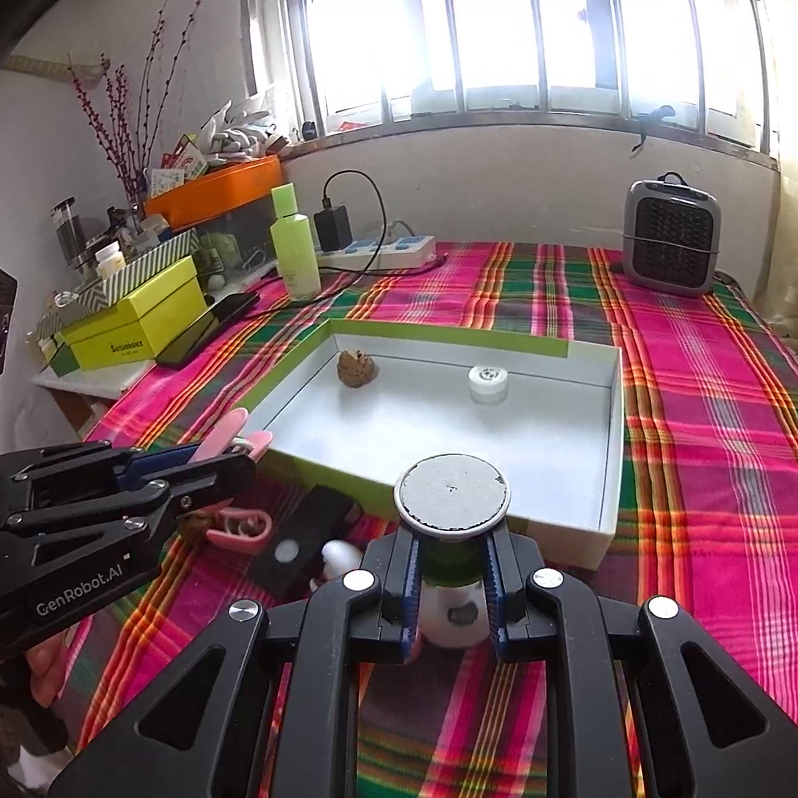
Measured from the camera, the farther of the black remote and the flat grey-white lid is the black remote.
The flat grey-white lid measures 3.4 centimeters across.
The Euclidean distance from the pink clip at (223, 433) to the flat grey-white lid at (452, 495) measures 10.6 centimeters.
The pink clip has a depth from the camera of 14.3 centimeters.
